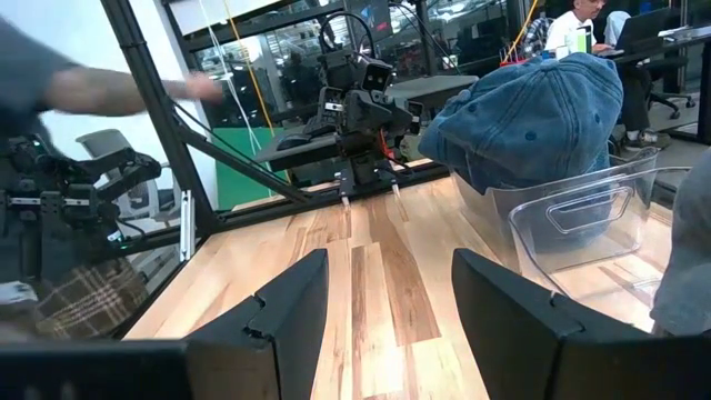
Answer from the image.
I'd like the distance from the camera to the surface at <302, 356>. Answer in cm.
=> 7.5 centimeters
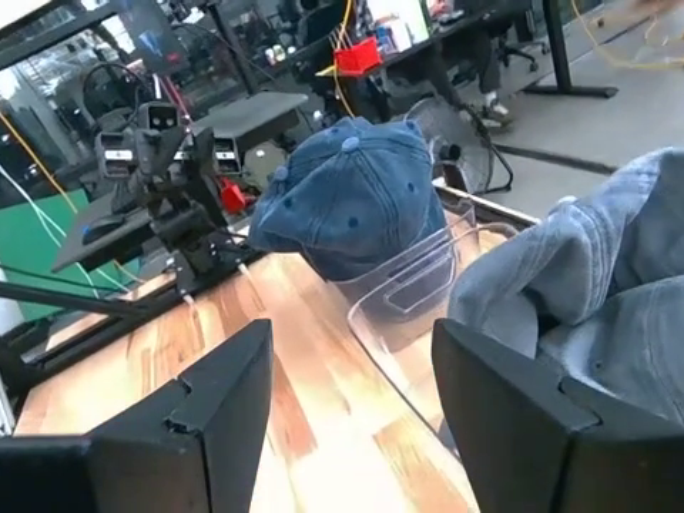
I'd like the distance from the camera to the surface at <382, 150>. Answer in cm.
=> 42.7 centimeters
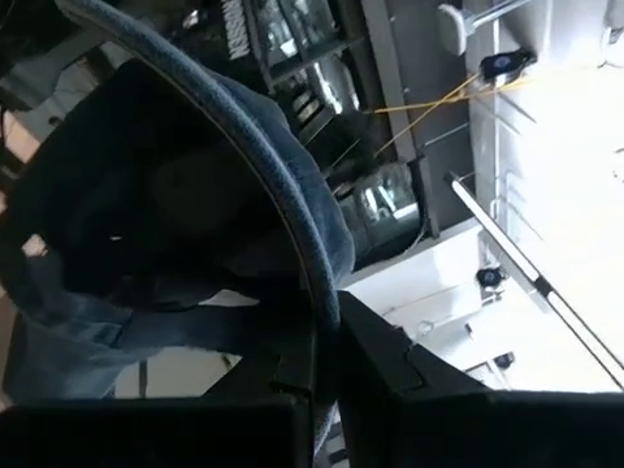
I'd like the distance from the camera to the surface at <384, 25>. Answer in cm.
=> 389.2 centimeters
